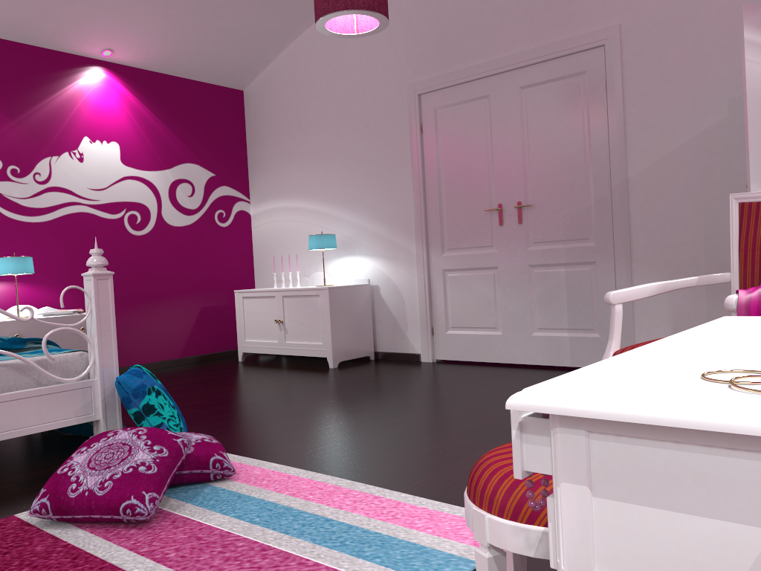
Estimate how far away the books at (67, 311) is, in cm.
461.0
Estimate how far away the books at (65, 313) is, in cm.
461.6
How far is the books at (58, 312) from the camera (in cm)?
459.5
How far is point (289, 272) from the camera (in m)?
5.585
